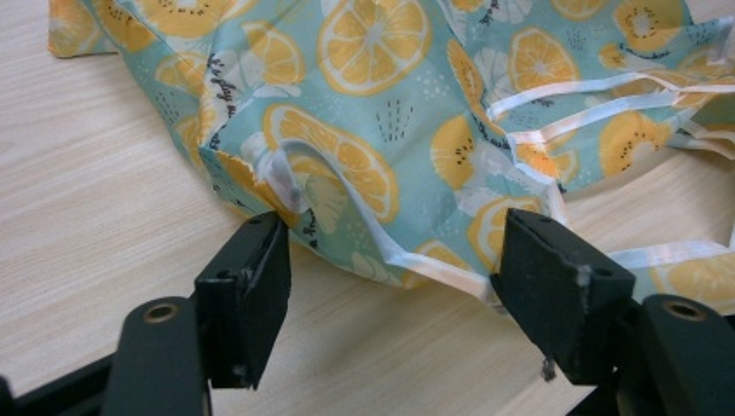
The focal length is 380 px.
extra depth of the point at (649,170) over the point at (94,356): 7.2 cm
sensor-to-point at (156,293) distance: 15.2 cm
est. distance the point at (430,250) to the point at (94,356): 12.9 cm
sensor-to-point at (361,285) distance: 16.0 cm
